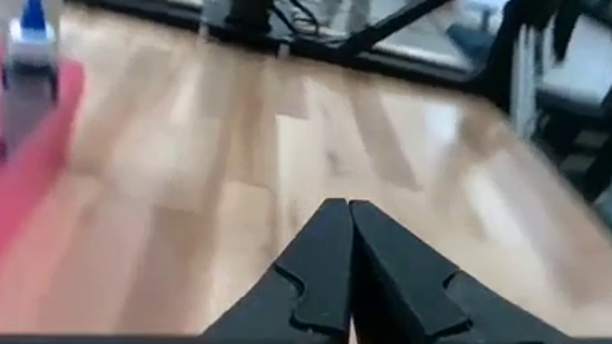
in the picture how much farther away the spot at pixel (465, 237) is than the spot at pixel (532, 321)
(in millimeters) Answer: 399
